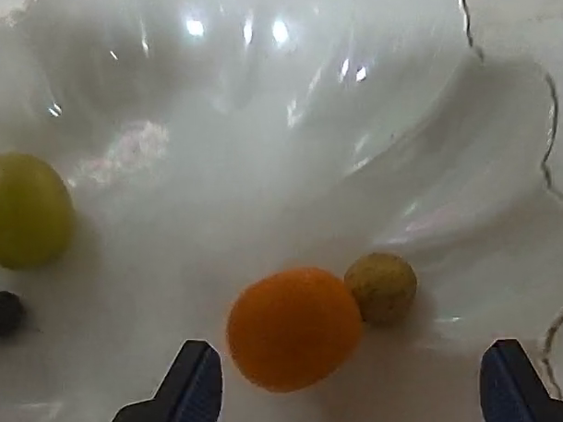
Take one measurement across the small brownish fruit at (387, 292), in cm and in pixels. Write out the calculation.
Actual span ≈ 2.7 cm
Edges: (367, 254), (402, 320)
Span in the image = √((402 − 367)² + (320 − 254)²) = 75 px
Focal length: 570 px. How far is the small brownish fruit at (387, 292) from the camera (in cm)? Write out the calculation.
Depth = focal length × actual span / span in the image = 570 × 2.7 / 75 = 20.5 cm
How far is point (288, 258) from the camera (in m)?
0.227
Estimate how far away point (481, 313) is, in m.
0.186
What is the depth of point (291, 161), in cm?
24.8
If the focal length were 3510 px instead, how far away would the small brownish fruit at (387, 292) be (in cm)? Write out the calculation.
Depth = focal length × actual span / span in the image = 3510 × 2.7 / 75 = 126.4 cm
